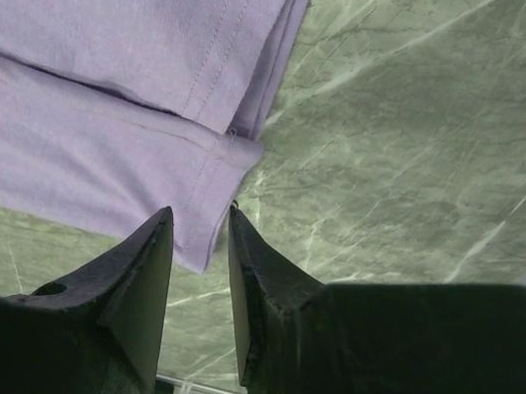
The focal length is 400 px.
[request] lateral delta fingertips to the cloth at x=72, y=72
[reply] Left by 2.3 in.
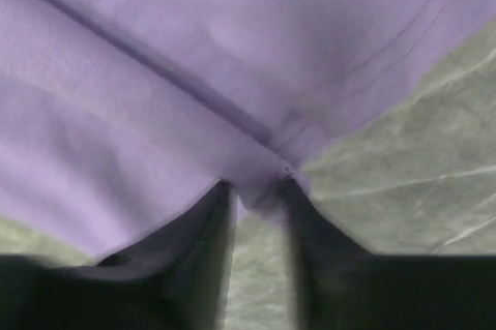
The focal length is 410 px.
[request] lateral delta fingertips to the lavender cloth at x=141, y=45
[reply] Left by 1.3 in.
